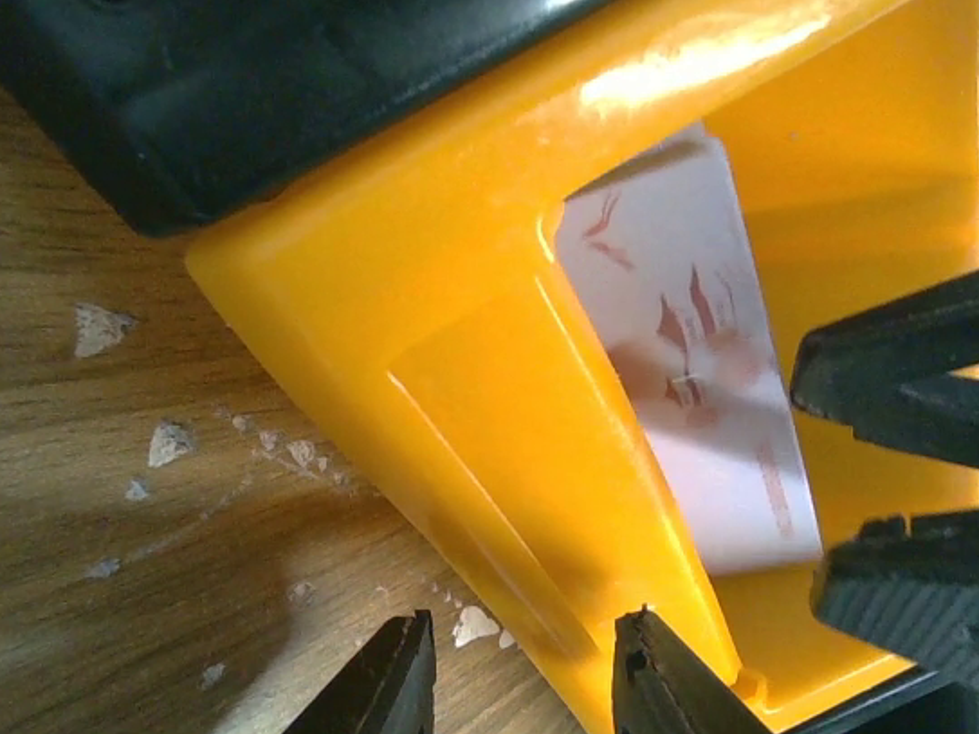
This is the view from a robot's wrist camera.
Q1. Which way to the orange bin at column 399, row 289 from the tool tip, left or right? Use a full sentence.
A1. Compared with the jaws, the orange bin at column 399, row 289 is off to the left.

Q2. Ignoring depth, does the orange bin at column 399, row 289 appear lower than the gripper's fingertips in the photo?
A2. No.

